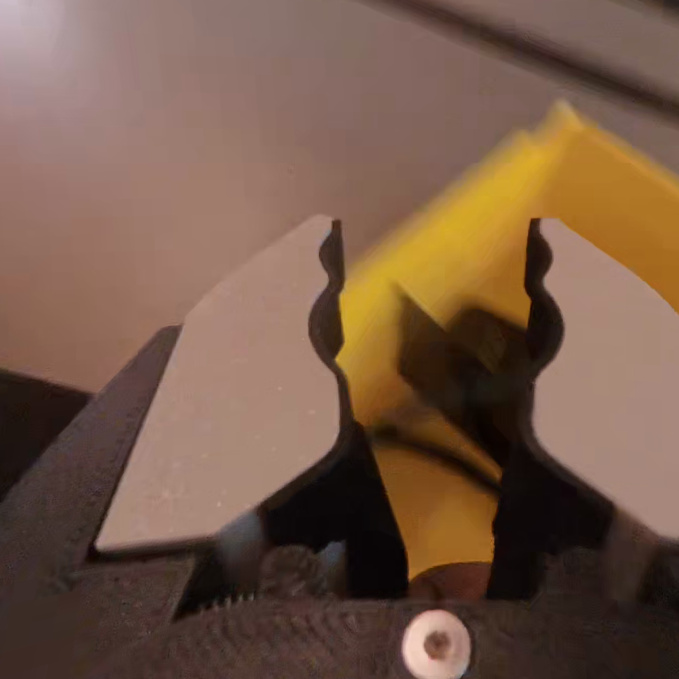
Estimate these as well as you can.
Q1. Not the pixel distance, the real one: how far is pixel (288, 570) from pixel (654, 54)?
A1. In the real scene, pixel (288, 570) and pixel (654, 54) are separated by 0.614 m, point to point.

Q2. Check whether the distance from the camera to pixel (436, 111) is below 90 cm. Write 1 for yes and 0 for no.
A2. 1

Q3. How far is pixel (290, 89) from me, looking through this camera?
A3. The depth of pixel (290, 89) is 0.438 m.

